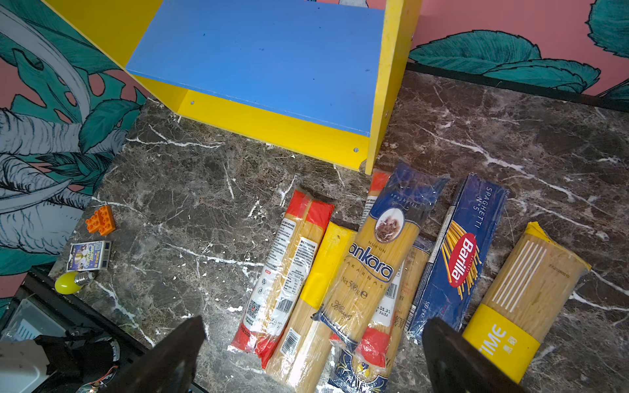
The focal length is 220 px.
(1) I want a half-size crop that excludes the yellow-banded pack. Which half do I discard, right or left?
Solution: right
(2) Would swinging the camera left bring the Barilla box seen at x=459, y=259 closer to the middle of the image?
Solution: no
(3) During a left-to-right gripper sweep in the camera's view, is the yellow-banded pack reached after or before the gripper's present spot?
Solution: after
